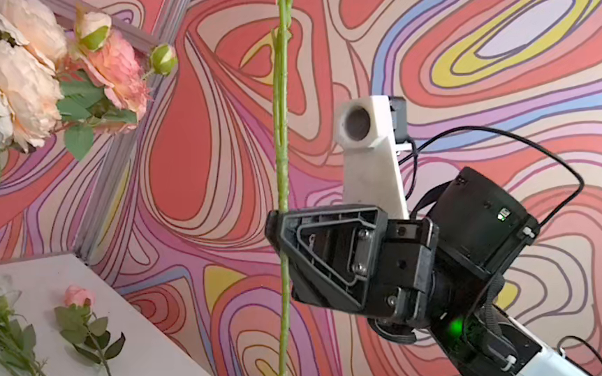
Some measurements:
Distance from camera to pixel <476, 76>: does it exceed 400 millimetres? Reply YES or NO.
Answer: YES
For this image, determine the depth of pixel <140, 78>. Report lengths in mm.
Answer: 461 millimetres
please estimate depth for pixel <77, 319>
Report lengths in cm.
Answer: 73.4 centimetres
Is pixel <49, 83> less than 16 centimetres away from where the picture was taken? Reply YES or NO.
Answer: NO
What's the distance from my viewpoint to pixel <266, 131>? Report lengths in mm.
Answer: 879 millimetres
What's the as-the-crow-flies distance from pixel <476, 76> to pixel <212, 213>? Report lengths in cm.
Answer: 50.0 centimetres
